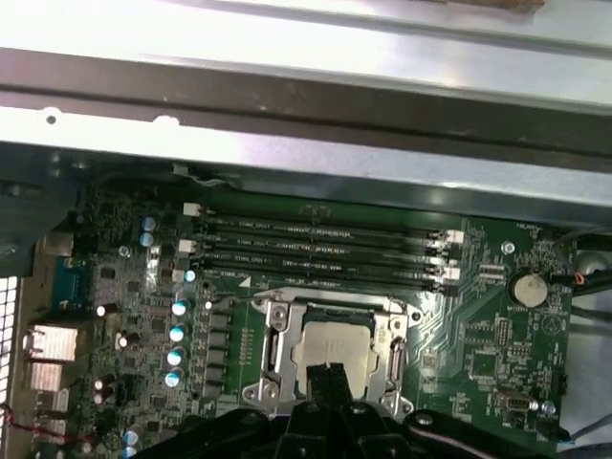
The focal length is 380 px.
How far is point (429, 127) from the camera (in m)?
0.08
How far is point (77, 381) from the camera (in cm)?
21.4
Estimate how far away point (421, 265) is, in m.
0.22
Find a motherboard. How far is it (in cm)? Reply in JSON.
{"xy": [198, 298], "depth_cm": 22.4}
